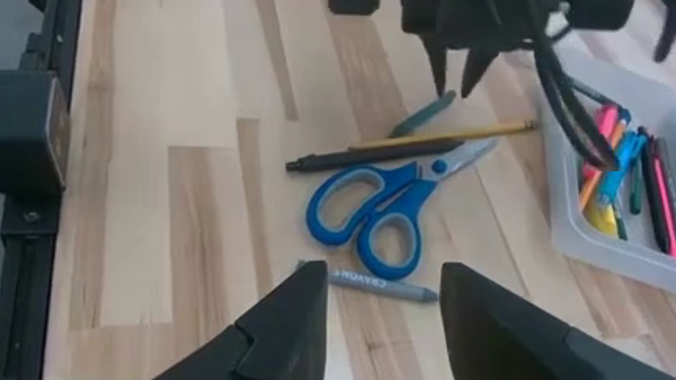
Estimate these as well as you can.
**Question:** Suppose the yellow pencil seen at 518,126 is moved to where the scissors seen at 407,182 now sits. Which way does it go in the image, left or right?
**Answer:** left

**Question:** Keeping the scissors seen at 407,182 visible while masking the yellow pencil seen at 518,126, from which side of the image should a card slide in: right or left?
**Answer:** right

